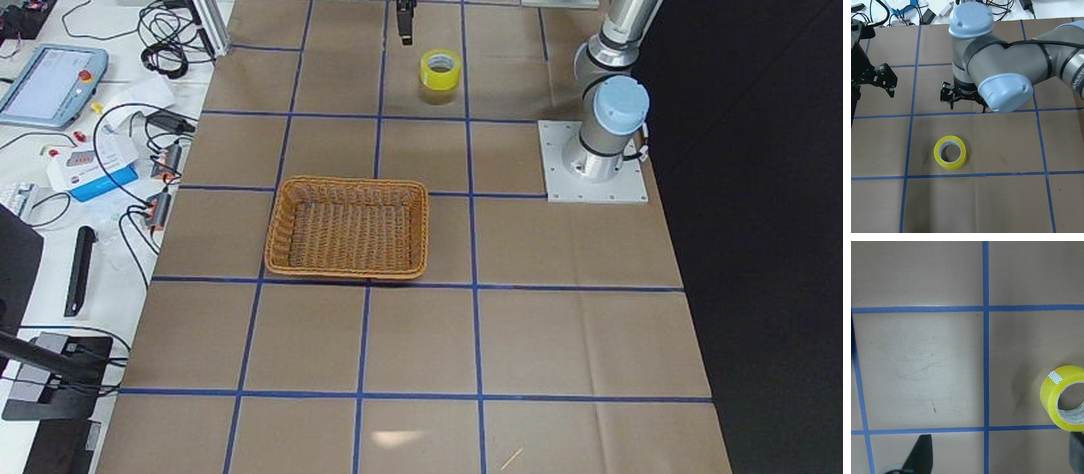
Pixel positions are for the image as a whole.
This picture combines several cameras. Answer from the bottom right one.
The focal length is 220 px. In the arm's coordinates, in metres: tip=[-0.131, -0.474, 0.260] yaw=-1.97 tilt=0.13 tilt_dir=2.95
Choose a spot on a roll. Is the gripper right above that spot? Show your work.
Roll: pixel (1075, 403)
Going straight down, the gripper lands at: (984, 355)
Offset right in the image ≈ 0.181 m
Offset up in the image ≈ -0.103 m
Image right, in the arm's axes = (cos(yaw), sin(yaw)) = (cos(-1.97), sin(-1.97)) = (-0.389, -0.921)
Image up, in the arm's axes = (-sin(yaw), cos(yaw)) = (0.921, -0.389)
Move = offset right × image right + offset up × image up = 0.181 × (-0.389, -0.921) + (-0.103) × (0.921, -0.389) = (-0.165, -0.127) m
New position = tip + move = (-0.131, -0.474) + (-0.165, -0.127) = (-0.296, -0.601) m
Length of the move = √((-0.165)² + (-0.127)²) = 0.208 m
Lined up (within 0.02 m)? 0.208 ≥ 0.02, so no
